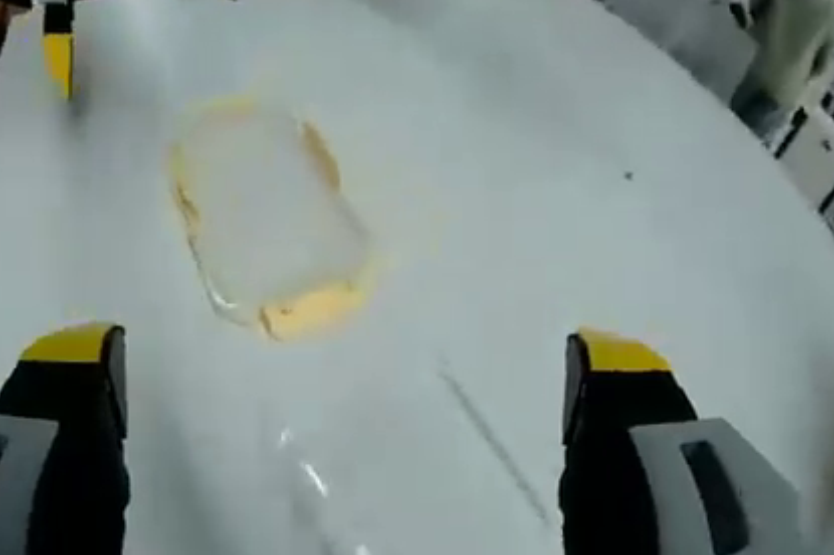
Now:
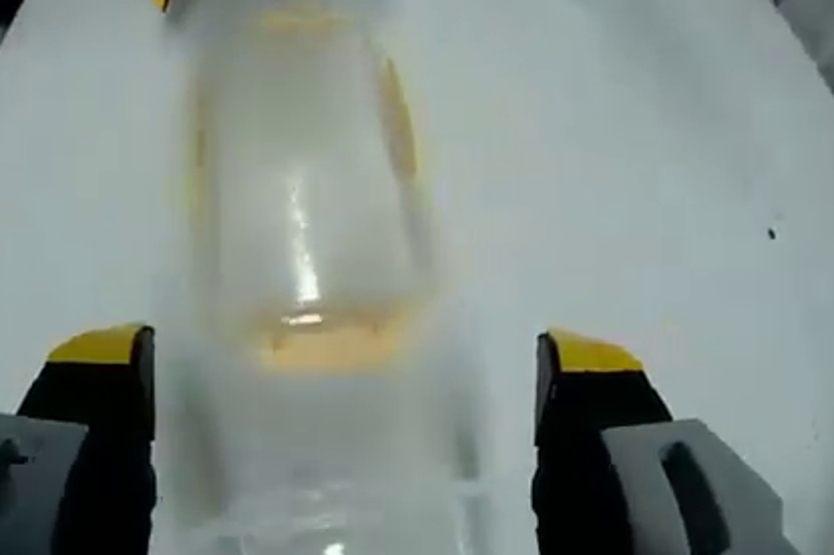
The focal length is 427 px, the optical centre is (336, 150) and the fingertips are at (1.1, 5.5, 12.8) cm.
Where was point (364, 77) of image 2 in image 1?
[292, 139]
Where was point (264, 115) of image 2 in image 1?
[223, 175]
